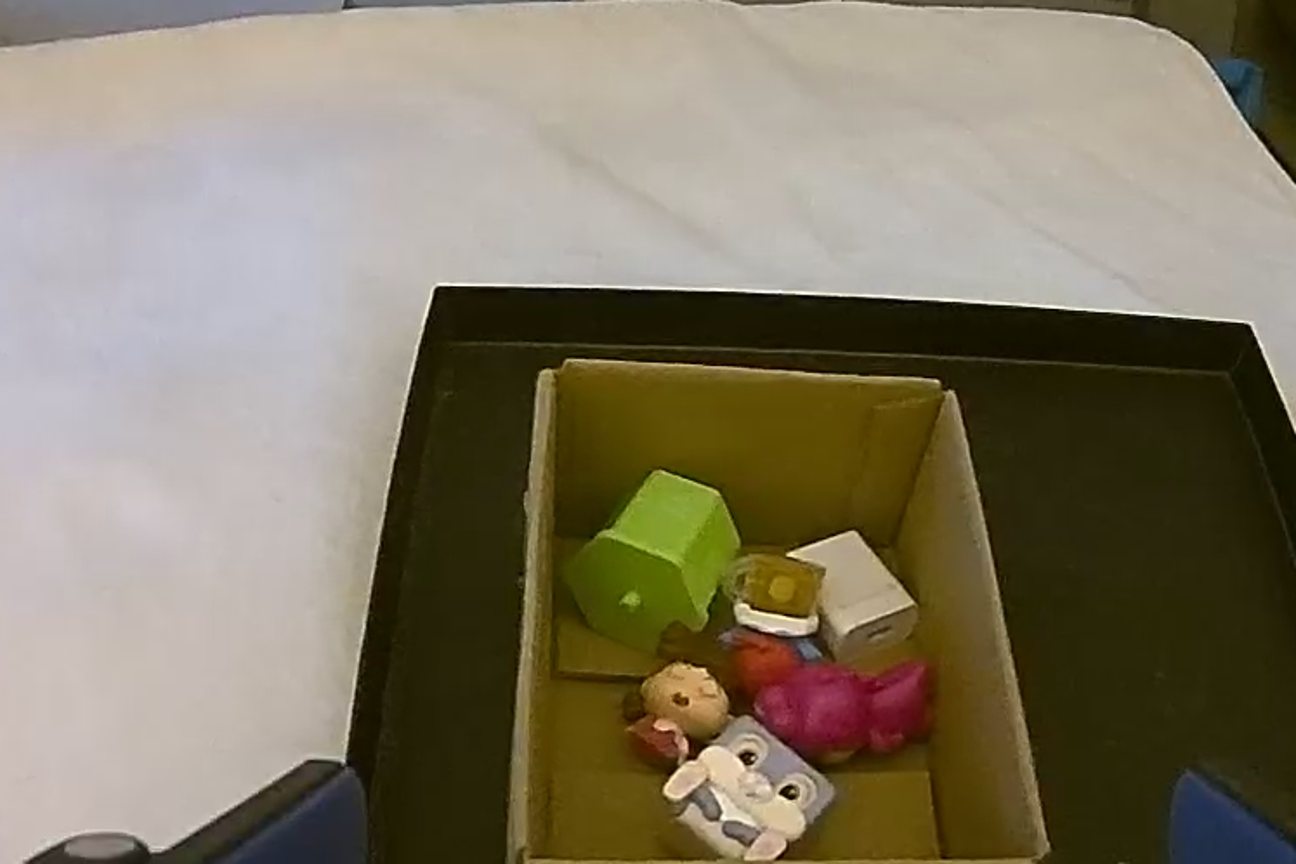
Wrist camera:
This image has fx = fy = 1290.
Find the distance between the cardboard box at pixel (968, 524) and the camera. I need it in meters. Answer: 0.450
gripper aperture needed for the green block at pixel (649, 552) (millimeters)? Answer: 70
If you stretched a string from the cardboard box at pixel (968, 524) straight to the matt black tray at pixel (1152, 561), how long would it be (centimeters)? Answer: 15.7
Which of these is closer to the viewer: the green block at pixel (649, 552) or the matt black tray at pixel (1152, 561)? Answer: green block
